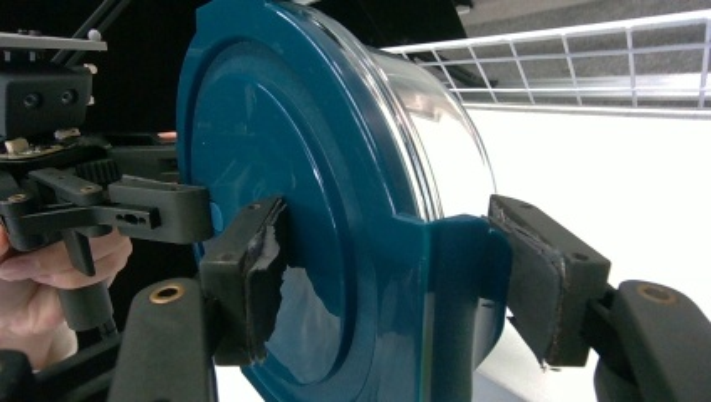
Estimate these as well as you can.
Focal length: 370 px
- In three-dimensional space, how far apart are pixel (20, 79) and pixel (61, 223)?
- 84 millimetres
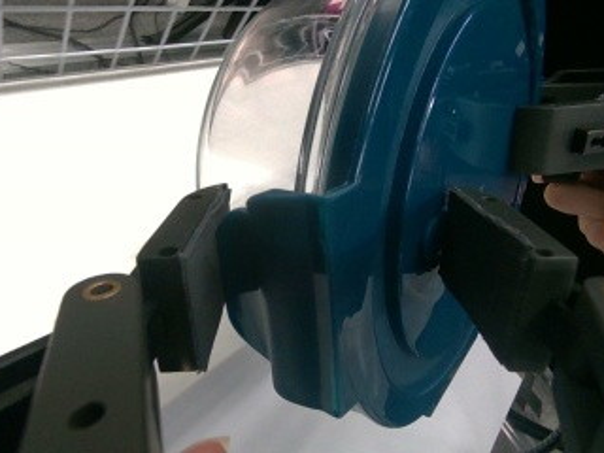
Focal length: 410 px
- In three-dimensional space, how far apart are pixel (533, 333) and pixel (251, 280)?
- 60 millimetres
